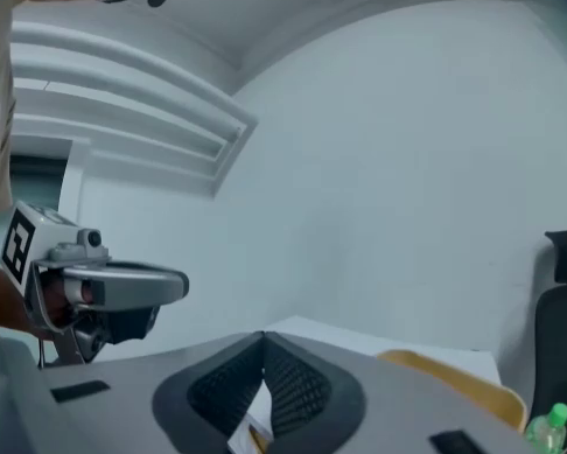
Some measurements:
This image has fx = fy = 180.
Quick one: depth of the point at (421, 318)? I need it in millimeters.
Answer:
523 millimeters
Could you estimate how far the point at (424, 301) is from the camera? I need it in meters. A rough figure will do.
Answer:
0.53 meters
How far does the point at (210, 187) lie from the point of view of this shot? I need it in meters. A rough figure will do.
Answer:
1.36 meters
